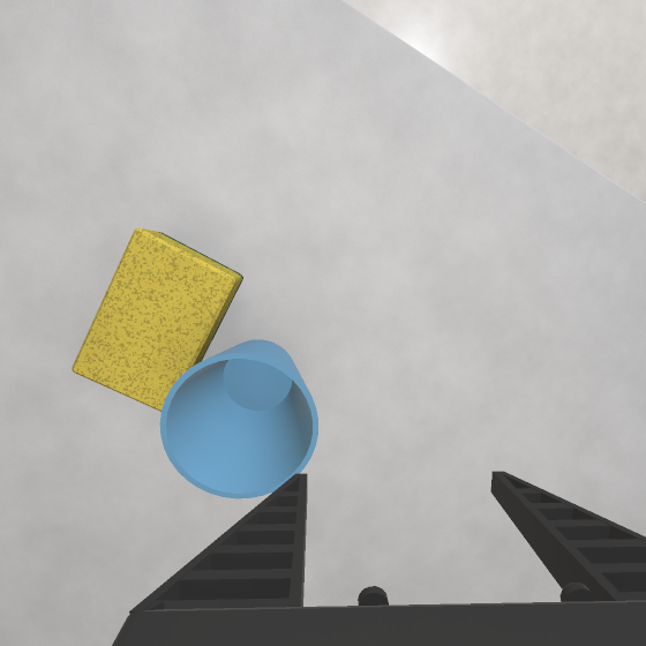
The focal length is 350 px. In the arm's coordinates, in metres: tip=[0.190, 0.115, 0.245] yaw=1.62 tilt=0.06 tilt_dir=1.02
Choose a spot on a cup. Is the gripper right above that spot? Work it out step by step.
Cup: pixel (240, 421)
Where the gripper would land: (342, 355)
Gap right in the picture: about -0.072 m
Gap up in the picture: about -0.040 m
Picture right, in the arm's axes = (cos(yaw), sin(yaw)) = (cos(1.62), sin(1.62)) = (-0.049, 0.999)
Picture up, in the arm's axes = (-sin(yaw), cos(yaw)) = (-0.999, -0.049)
Move = gap right * picture right + gap up * picture up = -0.072 * (-0.049, 0.999) + (-0.040) * (-0.999, -0.049) = (0.043, -0.070) m
Goal = tip + move = (0.190, 0.115) + (0.043, -0.070) = (0.233, 0.045) m
Length of the move = sqrt(0.043^2 + (-0.070)^2) = 0.082 m
Lined up (within 0.02 m)? 0.082 >= 0.02, so no
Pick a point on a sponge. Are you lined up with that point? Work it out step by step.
Sponge: pixel (156, 317)
Where the gripper would land: (342, 355)
Gap right in the picture: about -0.115 m
Gap up in the picture: about 0.036 m
Picture right, in the arm's axes = (cos(yaw), sin(yaw)) = (cos(1.62), sin(1.62)) = (-0.049, 0.999)
Picture up, in the arm's axes = (-sin(yaw), cos(yaw)) = (-0.999, -0.049)
Move = gap right * picture right + gap up * picture up = -0.115 * (-0.049, 0.999) + 0.036 * (-0.999, -0.049) = (-0.030, -0.117) m
Goal = tip + move = (0.190, 0.115) + (-0.030, -0.117) = (0.160, -0.002) m
Length of the move = sqrt((-0.030)^2 + (-0.117)^2) = 0.121 m
Lined up (within 0.02 m)? 0.121 >= 0.02, so no
